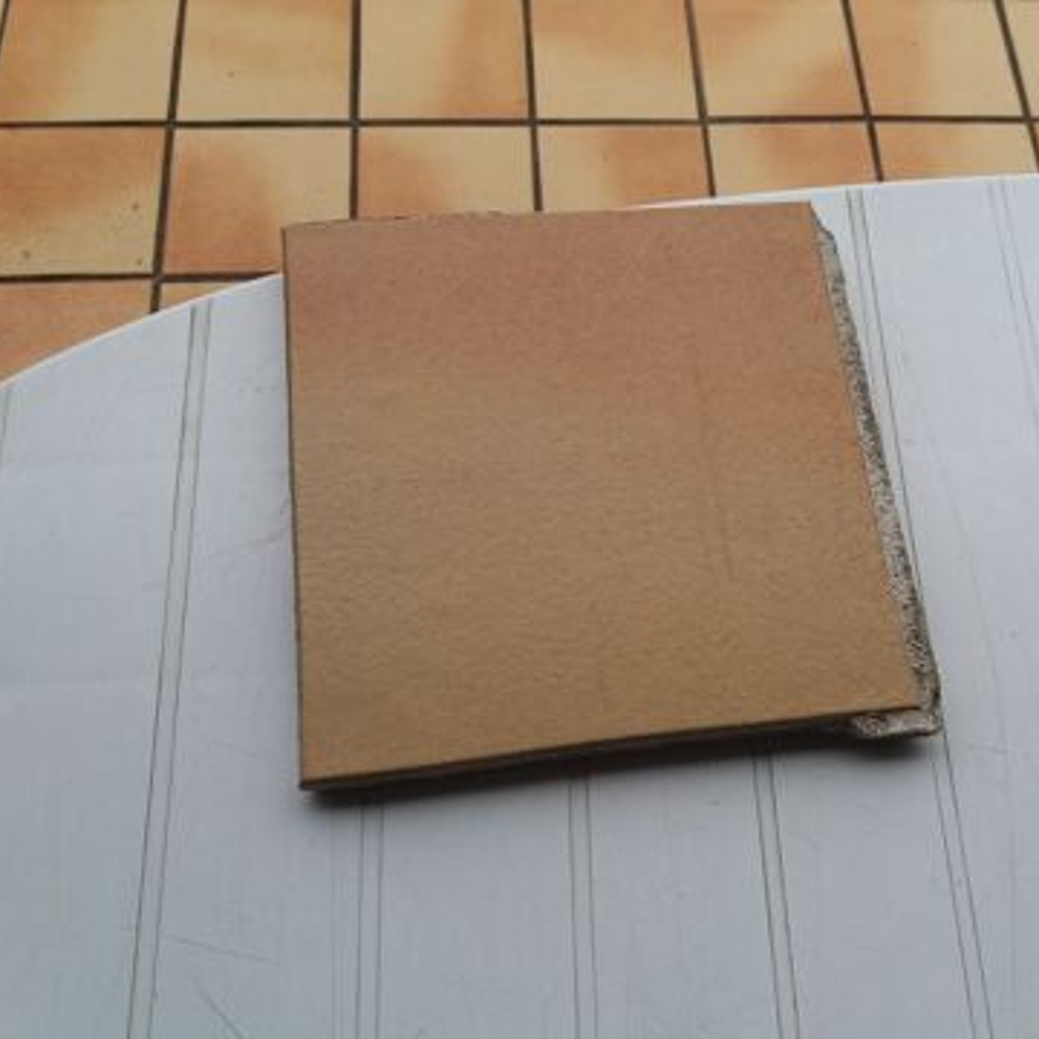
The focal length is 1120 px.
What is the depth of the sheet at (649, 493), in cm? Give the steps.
Edge pixels: (288, 493), (892, 493)
Physical size: about 21.5 cm
Size in the image = 892 - 288 = 604 px
Depth = focal length * physical size / size in the image = 1120 * 21.5 / 604 = 39.9 cm
